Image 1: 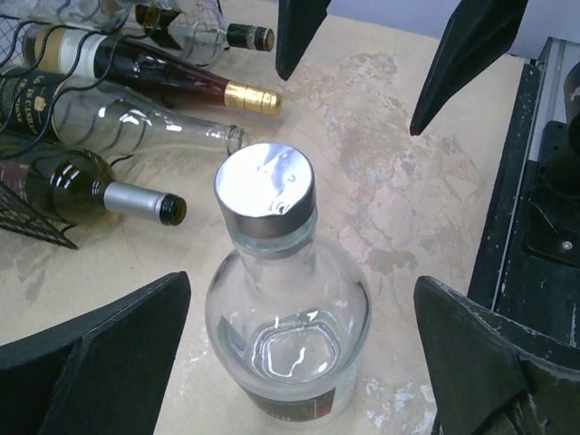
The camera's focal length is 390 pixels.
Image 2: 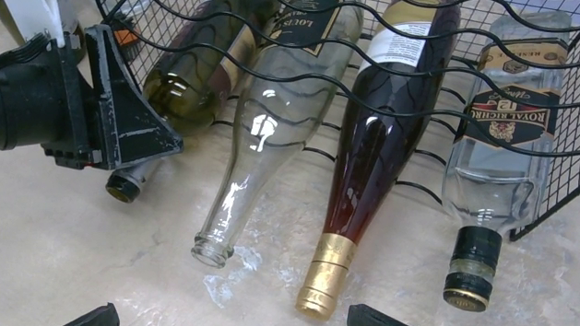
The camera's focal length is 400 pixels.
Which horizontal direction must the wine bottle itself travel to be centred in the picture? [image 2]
Left.
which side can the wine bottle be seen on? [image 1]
Left.
